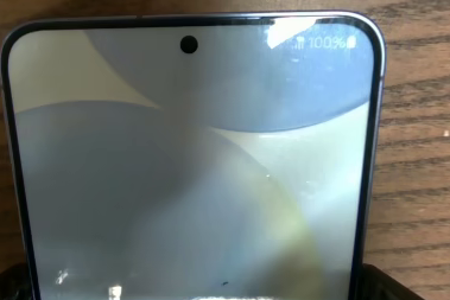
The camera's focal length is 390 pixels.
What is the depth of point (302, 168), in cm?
7.9
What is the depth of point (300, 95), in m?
0.07
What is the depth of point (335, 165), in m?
0.08
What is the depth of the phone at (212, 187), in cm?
8.2
